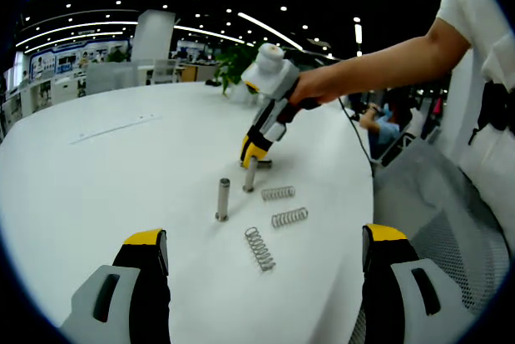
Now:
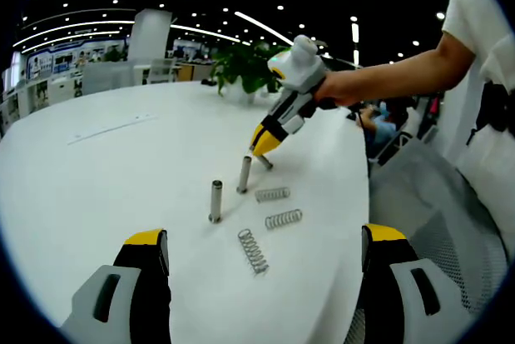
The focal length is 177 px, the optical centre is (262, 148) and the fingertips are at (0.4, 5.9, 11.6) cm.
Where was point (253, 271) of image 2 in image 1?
[259, 269]
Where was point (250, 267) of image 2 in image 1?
[257, 265]
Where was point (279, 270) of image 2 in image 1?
[284, 268]
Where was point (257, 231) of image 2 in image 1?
[263, 229]
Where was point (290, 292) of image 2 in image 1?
[296, 290]
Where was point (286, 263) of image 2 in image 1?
[292, 261]
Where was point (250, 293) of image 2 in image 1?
[255, 292]
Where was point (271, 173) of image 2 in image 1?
[277, 172]
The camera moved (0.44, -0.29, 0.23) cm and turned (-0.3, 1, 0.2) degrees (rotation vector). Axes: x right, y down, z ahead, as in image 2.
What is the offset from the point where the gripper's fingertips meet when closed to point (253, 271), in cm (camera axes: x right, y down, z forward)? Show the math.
Same point in image 1: (259, 269)
Lens distortion: too large to triangulate
Depth by eye ≈ 15.2 cm
Right of the camera ≈ -1.0 cm
Down from the camera ≈ 12.7 cm
From the fingertips = (right, down, depth) − fingertips = (-1.0, 12.7, 15.2) − (0.4, 5.9, 11.6) = (-1.4, 6.8, 3.6) cm
Between the fingers? no
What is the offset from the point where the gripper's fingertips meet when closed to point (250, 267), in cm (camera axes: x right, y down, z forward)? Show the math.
Same point in image 1: (257, 265)
Lens distortion: too large to triangulate
Depth by eye ≈ 15.6 cm
Right of the camera ≈ -1.2 cm
Down from the camera ≈ 12.5 cm
From the fingertips = (right, down, depth) − fingertips = (-1.2, 12.5, 15.6) − (0.4, 5.9, 11.6) = (-1.6, 6.6, 4.0) cm
Between the fingers? no
